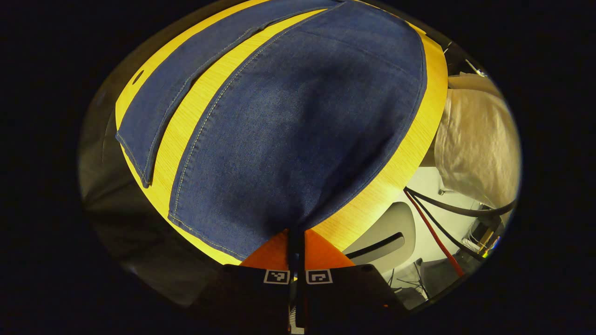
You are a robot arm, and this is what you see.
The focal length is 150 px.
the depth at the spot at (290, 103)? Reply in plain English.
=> Close to 109 millimetres.
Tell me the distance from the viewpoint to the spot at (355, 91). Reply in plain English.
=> I'd say 102 millimetres.
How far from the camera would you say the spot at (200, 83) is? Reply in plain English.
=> Looks like 111 millimetres.
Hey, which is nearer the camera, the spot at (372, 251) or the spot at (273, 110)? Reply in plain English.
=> The spot at (273, 110) is closer to the camera.
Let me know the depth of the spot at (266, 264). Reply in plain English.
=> Looks like 76 millimetres.
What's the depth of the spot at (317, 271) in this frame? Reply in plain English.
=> It's 63 millimetres away.
